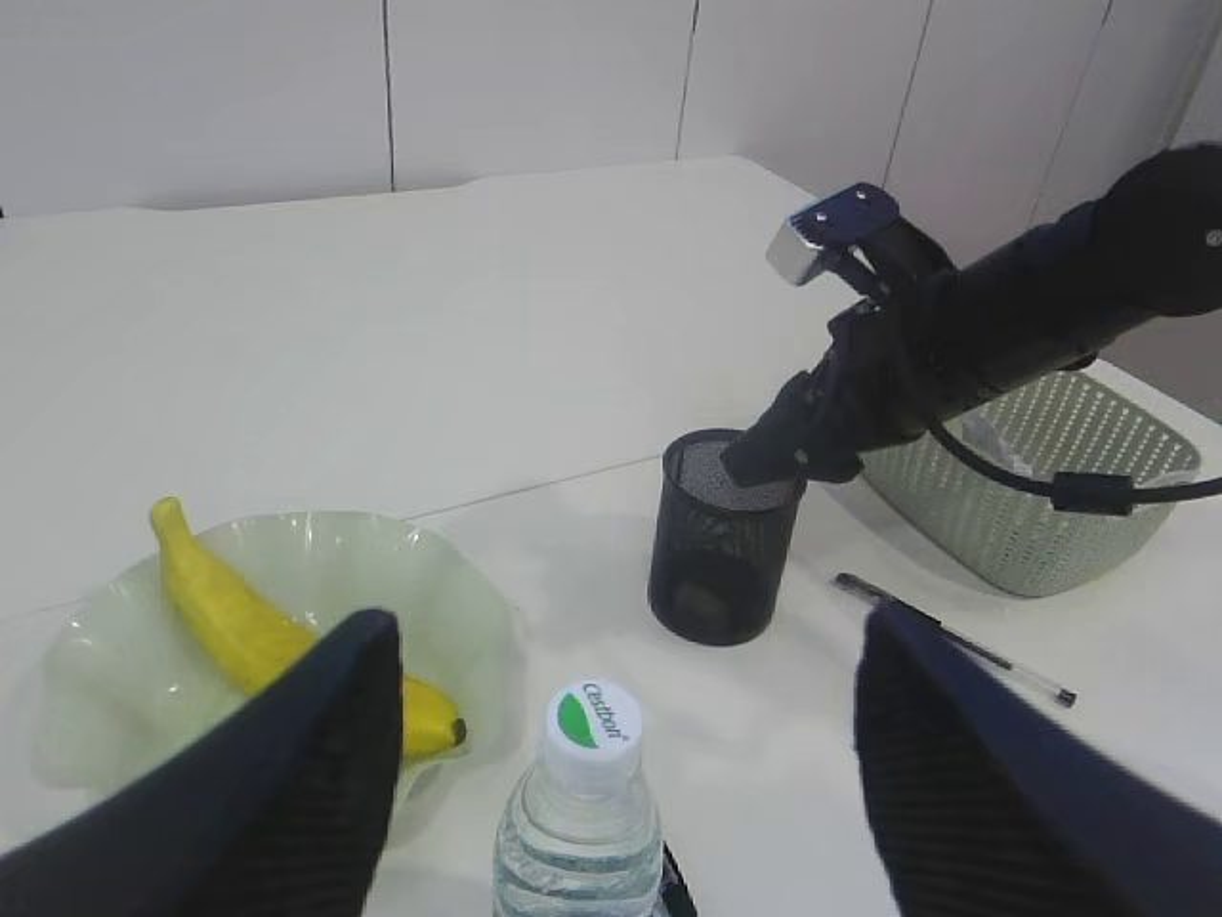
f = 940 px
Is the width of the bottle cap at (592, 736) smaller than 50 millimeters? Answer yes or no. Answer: yes
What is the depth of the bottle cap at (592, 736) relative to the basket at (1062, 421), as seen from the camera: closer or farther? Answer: closer
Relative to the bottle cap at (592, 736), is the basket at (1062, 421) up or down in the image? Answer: up
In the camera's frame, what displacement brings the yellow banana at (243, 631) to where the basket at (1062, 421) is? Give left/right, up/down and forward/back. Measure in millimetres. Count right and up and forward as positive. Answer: [525, 110, 211]
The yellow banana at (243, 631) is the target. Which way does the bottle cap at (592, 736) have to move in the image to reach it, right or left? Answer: left
